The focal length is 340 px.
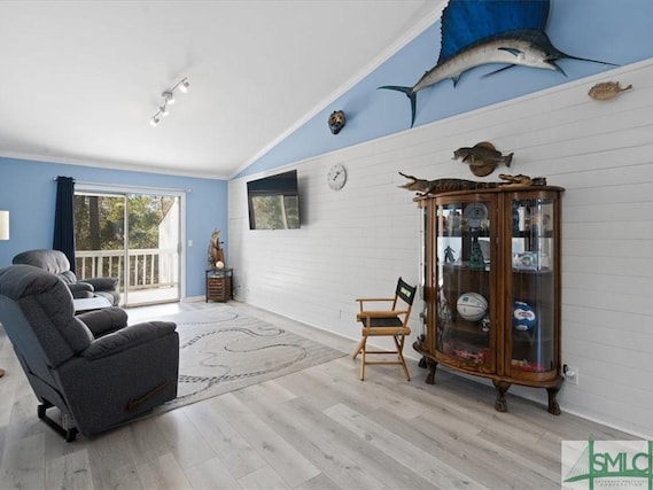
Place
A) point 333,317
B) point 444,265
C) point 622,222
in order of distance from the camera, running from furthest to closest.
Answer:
point 333,317 → point 444,265 → point 622,222

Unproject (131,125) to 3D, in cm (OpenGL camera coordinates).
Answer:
(-261, 159, -436)

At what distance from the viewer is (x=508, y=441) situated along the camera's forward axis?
216 cm

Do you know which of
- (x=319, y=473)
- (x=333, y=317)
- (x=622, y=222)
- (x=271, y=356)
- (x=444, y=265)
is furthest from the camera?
(x=333, y=317)

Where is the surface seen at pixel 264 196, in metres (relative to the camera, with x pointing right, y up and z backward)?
(-0.99, 0.77, -5.28)

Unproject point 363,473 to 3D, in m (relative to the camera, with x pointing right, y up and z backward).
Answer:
(0.20, -1.24, -1.84)

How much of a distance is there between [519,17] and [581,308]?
2281 mm

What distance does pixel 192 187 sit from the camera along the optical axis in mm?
6406

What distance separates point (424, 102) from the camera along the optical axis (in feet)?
11.3

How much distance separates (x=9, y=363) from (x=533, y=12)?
5646 millimetres

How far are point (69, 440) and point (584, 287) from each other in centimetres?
357

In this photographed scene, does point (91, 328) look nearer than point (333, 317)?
Yes

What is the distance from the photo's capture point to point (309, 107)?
4.60 metres

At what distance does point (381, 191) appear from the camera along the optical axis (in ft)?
12.4

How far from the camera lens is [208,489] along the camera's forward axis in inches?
65.9

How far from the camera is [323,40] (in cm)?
339

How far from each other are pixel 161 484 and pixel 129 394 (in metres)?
0.69

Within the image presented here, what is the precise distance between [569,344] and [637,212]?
101 centimetres

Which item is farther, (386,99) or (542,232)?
(386,99)

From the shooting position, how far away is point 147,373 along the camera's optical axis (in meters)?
2.24

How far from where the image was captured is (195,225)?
6.49m

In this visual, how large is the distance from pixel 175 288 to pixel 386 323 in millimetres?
4862

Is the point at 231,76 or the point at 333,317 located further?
the point at 333,317
